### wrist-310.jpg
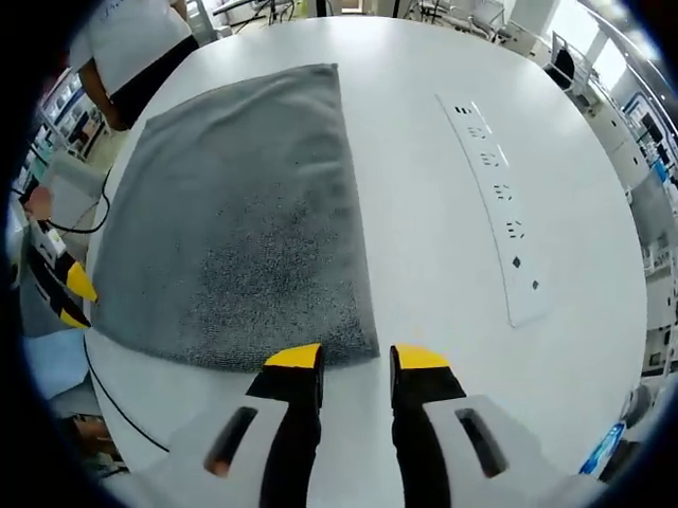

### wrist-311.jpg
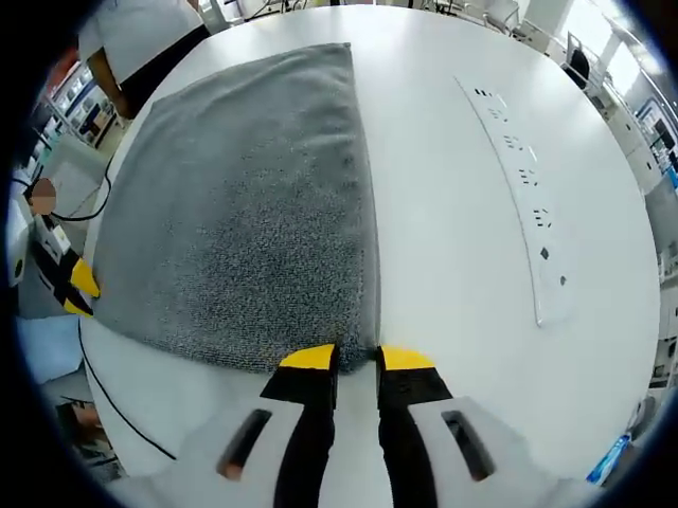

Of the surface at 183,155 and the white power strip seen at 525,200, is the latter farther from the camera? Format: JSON {"value": false}
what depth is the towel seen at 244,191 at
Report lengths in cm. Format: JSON {"value_cm": 15.1}
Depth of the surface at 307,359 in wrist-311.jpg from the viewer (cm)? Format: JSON {"value_cm": 9.3}
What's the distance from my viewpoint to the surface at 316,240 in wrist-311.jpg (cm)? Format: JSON {"value_cm": 13.6}
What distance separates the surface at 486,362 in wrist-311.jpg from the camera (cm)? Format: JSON {"value_cm": 11.6}
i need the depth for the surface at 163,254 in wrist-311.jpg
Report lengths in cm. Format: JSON {"value_cm": 14.0}
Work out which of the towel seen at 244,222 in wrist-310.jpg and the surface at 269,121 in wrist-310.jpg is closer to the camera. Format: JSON {"value": "towel seen at 244,222 in wrist-310.jpg"}
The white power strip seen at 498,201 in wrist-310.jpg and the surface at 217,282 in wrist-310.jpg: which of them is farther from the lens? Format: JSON {"value": "white power strip seen at 498,201 in wrist-310.jpg"}
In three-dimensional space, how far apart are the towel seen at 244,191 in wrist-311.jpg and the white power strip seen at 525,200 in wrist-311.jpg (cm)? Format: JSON {"value_cm": 23.3}
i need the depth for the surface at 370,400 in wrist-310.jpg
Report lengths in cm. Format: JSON {"value_cm": 13.5}
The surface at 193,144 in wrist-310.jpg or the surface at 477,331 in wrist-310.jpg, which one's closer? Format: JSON {"value": "surface at 477,331 in wrist-310.jpg"}
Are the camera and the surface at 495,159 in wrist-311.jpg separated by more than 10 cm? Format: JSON {"value": true}
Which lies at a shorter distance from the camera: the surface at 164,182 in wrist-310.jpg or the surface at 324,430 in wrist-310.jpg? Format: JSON {"value": "surface at 324,430 in wrist-310.jpg"}
